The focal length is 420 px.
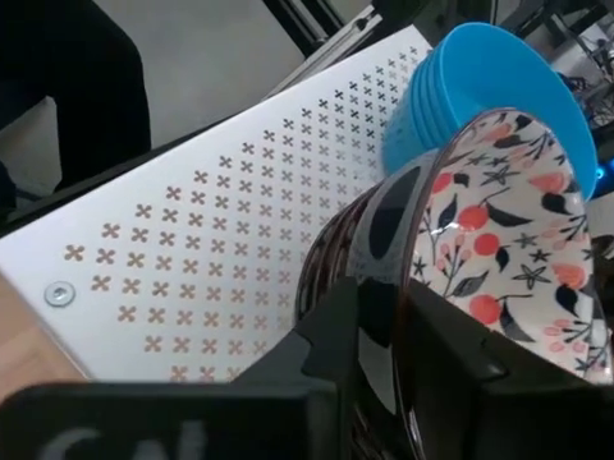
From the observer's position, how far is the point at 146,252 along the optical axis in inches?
7.68

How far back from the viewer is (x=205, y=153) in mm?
221

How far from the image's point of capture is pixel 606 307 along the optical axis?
0.379m

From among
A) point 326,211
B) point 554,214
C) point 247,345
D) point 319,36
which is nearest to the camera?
point 554,214

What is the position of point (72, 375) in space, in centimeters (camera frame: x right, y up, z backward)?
(-16.3, -10.1, -29.4)

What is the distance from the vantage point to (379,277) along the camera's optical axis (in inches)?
3.79

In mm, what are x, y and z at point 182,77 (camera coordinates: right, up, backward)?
(-376, 463, -1268)

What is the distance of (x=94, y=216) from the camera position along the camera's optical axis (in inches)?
7.39

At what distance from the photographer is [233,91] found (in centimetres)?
133.6

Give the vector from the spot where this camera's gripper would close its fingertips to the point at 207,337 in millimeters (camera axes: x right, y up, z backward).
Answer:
(-63, -32, -86)

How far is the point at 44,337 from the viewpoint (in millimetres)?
296

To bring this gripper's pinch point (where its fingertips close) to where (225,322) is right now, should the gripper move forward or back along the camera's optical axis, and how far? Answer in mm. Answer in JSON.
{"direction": "forward", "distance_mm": 93}

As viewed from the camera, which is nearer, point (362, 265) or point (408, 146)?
point (362, 265)

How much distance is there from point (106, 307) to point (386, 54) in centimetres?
25.3

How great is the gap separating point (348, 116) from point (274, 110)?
0.053 m

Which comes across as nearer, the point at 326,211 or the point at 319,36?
the point at 326,211

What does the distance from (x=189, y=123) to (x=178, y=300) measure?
1.129 metres

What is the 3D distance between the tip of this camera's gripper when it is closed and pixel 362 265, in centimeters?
1.0

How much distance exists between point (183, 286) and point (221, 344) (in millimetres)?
33

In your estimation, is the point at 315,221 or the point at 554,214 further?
the point at 315,221

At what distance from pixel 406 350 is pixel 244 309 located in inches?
5.25

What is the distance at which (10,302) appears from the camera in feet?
0.969

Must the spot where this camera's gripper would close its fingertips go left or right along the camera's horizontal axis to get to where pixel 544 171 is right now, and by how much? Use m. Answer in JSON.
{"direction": "right", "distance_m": 0.077}

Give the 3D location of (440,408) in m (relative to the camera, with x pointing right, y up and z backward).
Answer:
(0.023, -0.030, -0.068)

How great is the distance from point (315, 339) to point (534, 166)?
0.434 feet

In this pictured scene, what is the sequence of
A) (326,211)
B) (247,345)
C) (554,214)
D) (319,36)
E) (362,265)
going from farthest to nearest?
(319,36)
(326,211)
(247,345)
(554,214)
(362,265)

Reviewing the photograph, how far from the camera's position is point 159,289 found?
0.192 metres
